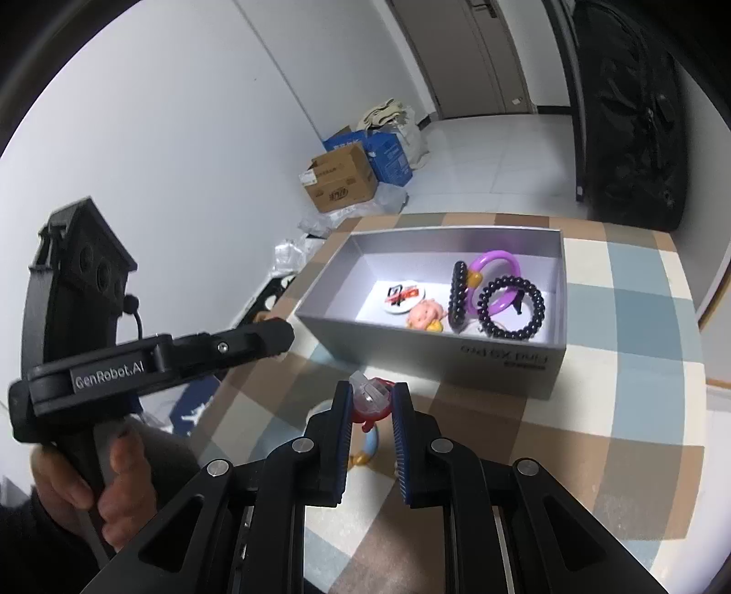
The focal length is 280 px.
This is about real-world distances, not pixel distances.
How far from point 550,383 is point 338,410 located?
0.118m

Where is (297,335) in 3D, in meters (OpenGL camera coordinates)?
(-0.078, -0.018, -0.284)

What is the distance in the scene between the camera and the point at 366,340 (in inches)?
7.35

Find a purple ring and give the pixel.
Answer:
(497, 265)

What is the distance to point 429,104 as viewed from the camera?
1895 mm

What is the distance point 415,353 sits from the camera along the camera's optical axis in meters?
0.173

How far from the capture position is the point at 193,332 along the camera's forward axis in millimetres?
877

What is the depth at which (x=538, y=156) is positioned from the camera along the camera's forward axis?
3.583 ft

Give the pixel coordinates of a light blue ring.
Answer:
[370,443]

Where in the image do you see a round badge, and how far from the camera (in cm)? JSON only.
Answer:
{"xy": [401, 296], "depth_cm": 25.3}

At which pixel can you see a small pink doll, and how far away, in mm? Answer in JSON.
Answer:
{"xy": [425, 315], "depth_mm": 212}

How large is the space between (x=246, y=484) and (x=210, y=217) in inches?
41.12

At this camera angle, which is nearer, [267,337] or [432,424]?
[432,424]

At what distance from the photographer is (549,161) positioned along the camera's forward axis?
1.039m

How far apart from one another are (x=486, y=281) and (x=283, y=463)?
20.4 cm

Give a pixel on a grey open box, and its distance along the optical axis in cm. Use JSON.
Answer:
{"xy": [429, 352], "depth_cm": 16.4}

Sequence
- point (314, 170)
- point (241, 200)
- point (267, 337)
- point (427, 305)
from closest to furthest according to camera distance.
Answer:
point (267, 337)
point (427, 305)
point (241, 200)
point (314, 170)

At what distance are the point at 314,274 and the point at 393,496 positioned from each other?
268mm

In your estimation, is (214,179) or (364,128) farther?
(364,128)

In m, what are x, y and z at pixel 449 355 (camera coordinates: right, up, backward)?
(0.043, -0.021, -0.156)

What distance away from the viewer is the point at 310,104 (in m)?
1.069

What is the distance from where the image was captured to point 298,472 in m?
0.068
